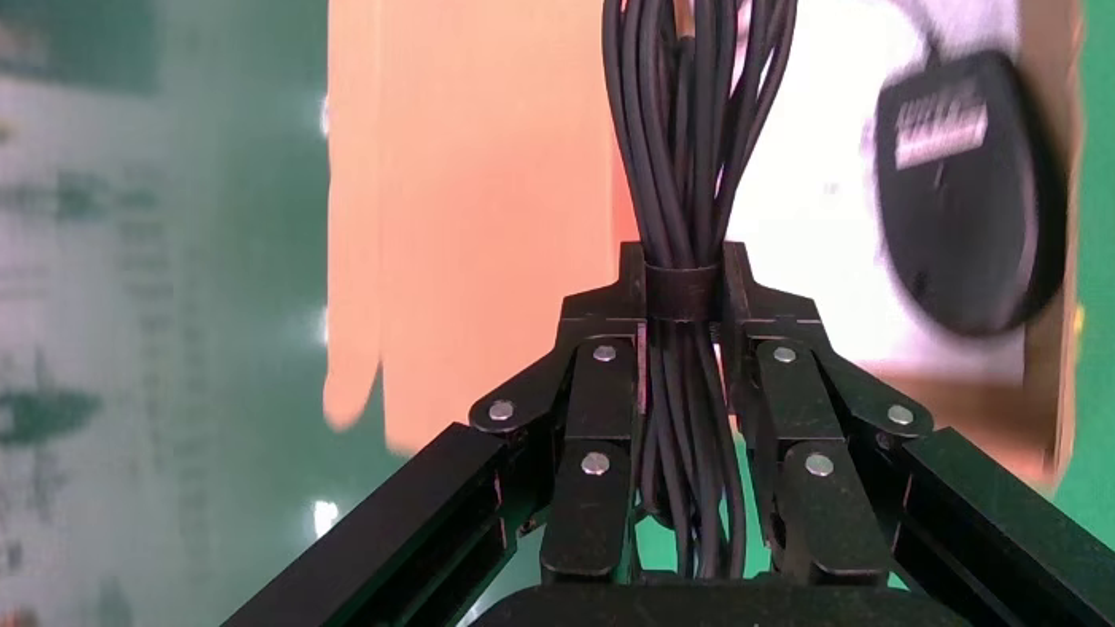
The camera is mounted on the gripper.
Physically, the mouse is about 10 cm in length.
